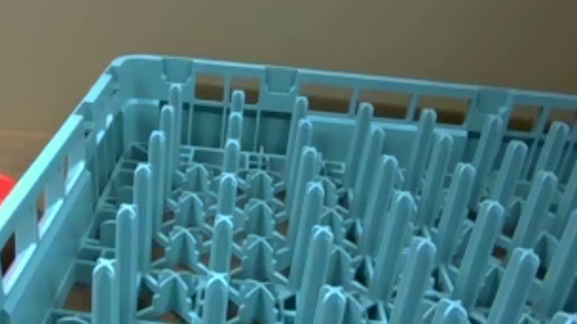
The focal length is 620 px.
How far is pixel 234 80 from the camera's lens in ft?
1.856

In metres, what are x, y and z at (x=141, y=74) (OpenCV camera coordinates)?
(-0.136, -0.080, 0.553)

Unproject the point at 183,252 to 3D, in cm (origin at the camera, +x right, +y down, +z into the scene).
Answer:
(-7.3, 6.3, 41.8)

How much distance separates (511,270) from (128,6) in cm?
39.4

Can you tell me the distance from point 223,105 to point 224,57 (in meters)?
0.049

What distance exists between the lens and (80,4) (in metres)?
0.558

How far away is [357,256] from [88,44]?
327mm

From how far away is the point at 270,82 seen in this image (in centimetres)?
57.0

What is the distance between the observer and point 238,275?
414mm

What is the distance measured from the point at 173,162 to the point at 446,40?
0.902 ft

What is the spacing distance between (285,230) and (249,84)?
6.00 inches

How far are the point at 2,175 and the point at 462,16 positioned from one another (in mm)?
434

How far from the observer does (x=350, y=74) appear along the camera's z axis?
1.873 feet

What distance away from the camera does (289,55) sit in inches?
23.24

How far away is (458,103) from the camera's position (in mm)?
584

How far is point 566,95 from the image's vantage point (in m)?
0.587

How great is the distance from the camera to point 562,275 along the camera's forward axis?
16.97 inches

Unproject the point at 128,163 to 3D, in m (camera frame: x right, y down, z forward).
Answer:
(-0.145, 0.002, 0.537)
